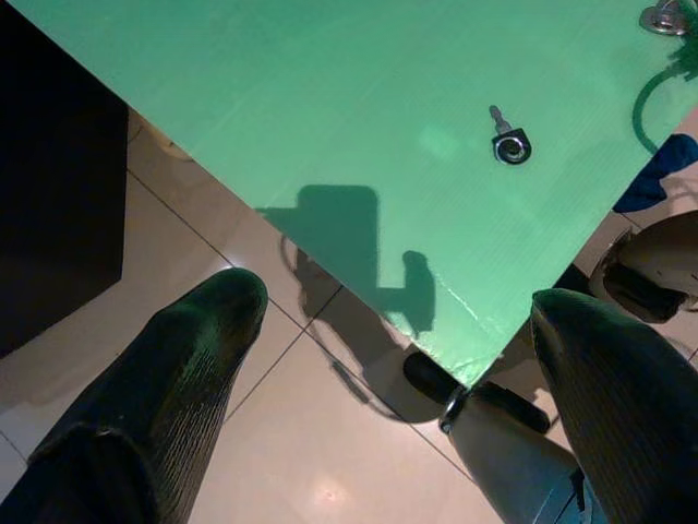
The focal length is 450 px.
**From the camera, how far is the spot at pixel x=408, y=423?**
74.7 cm

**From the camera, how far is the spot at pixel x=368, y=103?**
27.2 cm

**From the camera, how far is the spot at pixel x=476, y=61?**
27.2 cm

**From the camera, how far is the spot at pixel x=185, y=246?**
82.3 cm

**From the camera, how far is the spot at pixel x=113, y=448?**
5.7 cm

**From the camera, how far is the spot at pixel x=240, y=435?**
76.9 cm

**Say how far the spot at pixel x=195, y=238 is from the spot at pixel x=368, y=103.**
63.2 cm

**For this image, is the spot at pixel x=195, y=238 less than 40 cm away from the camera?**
no

